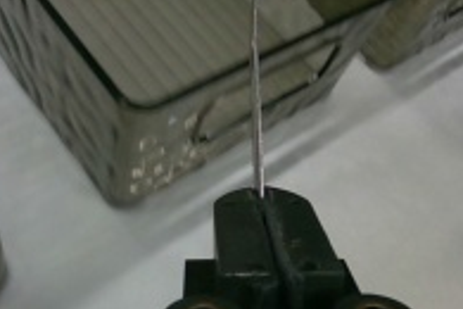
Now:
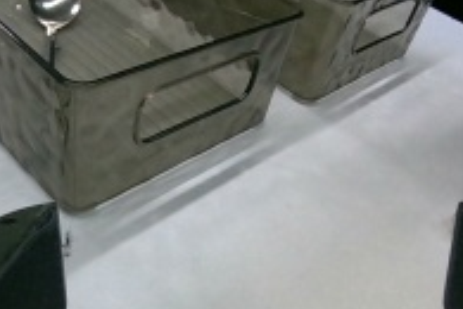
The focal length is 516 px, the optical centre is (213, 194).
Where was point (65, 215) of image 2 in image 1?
[111, 208]
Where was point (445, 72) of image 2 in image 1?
out of view
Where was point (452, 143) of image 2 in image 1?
out of view
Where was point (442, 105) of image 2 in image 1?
out of view
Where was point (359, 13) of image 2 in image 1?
out of view
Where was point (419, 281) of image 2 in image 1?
out of view
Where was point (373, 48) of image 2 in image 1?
out of view
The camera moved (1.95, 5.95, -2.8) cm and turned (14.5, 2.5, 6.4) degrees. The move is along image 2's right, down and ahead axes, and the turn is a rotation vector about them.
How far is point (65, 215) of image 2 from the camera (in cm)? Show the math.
In image 1: (111, 208)
Lens distortion: small
With the camera's turn undone = (111, 208) rotated by (-14.5, -2.5, -6.4) degrees = (92, 357)
Parallax in y = 357 - 215 = 142 px
Pixels from centre = 357 - 194 = 163 px
Depth = (focal length × move down - pixels from centre × move ahead) / parallax = (516 × 5.95 - 163 × (-2.8)) / 142 = (3070.2 - (-456.4)) / 142 = 3526.6 / 142 = 24.8 cm
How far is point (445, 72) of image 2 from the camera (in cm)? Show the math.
In image 1: out of view, so can't triangulate
Estimated depth ≈ 44.2 cm
